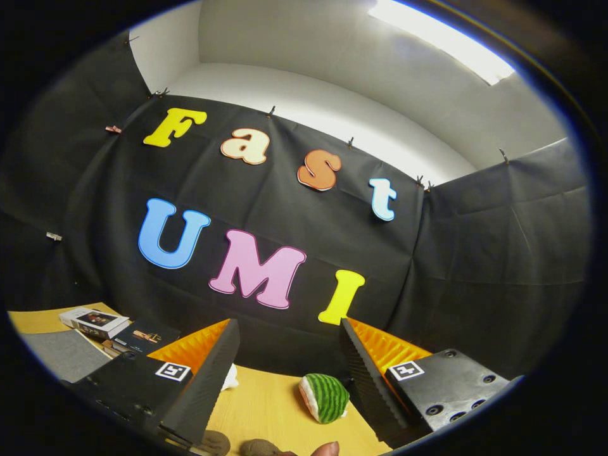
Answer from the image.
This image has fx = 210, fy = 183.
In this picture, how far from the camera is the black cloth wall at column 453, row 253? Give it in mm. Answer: 875
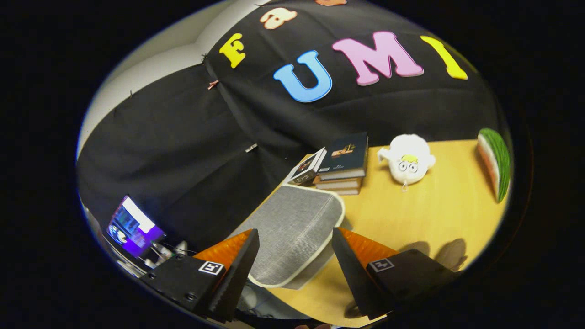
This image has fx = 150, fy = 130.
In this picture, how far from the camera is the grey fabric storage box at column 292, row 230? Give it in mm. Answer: 277
